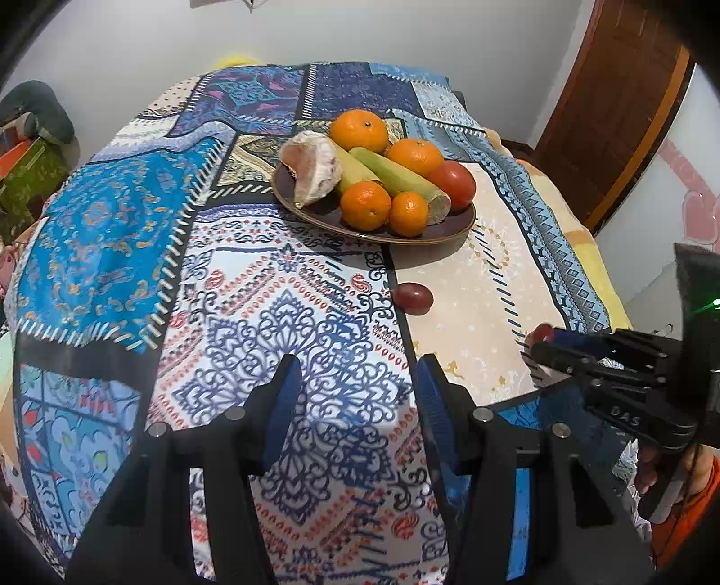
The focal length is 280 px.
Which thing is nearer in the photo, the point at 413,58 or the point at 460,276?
the point at 460,276

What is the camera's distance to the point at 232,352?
0.521ft

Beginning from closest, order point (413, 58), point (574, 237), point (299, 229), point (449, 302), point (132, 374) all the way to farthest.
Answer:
point (132, 374), point (449, 302), point (299, 229), point (574, 237), point (413, 58)

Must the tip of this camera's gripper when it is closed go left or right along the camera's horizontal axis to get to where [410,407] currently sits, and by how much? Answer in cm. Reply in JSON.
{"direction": "right", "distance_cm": 3.0}

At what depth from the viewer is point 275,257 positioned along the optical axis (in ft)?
0.649

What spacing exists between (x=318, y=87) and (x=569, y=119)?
1.945m

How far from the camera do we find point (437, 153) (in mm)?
260

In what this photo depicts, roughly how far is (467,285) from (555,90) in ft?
7.275

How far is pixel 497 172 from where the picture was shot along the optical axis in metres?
0.323

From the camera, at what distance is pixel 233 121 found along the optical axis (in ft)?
0.977

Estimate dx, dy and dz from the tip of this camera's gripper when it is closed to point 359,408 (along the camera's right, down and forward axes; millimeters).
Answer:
(0, 34, 20)

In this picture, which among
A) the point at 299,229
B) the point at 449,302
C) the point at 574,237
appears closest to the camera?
the point at 449,302

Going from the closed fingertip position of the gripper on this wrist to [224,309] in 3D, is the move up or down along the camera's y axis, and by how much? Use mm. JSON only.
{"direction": "up", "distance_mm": 21}

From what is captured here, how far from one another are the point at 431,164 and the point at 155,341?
0.943ft

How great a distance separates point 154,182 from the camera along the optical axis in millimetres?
217

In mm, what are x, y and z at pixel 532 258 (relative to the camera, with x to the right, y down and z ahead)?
(182, -34, 253)

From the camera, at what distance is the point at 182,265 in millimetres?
186

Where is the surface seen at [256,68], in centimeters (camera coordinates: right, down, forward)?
(-21.3, -45.3, 40.0)

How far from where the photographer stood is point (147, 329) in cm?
15.3

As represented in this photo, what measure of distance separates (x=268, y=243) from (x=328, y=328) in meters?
0.084

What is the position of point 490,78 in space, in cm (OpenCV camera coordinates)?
(79.1, -129.0, 118.5)

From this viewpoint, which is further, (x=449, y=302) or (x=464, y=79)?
(x=464, y=79)

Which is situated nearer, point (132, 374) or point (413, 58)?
point (132, 374)

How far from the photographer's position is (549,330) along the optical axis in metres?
0.180

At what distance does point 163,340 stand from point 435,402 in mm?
174

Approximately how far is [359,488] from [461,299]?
152 millimetres

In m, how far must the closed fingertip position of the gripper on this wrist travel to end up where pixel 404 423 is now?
0.053
